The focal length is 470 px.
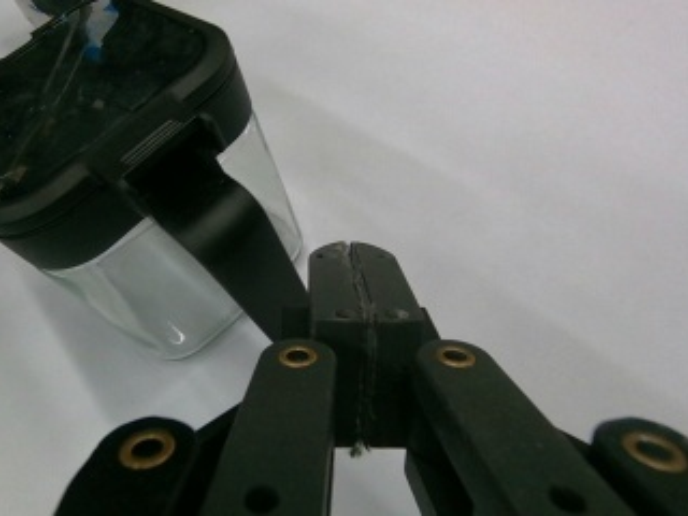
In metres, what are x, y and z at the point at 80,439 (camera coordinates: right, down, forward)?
(-0.089, 0.061, 0.151)

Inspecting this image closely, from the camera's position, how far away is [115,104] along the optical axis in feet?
0.340

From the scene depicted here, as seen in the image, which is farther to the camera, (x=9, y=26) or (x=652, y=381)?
(x=9, y=26)

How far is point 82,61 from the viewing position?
11.7cm

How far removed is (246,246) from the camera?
0.101 meters

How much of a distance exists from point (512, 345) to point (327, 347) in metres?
0.094

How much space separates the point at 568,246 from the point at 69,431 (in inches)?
7.17

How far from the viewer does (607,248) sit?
0.162 meters

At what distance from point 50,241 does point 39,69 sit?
5.5 centimetres

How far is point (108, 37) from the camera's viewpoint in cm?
12.1

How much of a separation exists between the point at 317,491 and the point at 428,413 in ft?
0.082

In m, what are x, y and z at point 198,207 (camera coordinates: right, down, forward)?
(-0.031, -0.011, 0.096)

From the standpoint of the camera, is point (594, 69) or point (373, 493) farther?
point (594, 69)

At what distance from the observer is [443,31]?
0.245 m

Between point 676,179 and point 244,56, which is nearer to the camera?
point 676,179

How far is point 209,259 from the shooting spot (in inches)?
3.82

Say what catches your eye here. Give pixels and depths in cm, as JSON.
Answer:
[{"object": "black strap-like handle", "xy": [226, 231], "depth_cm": 9.8}]

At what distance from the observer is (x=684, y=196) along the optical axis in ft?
0.554
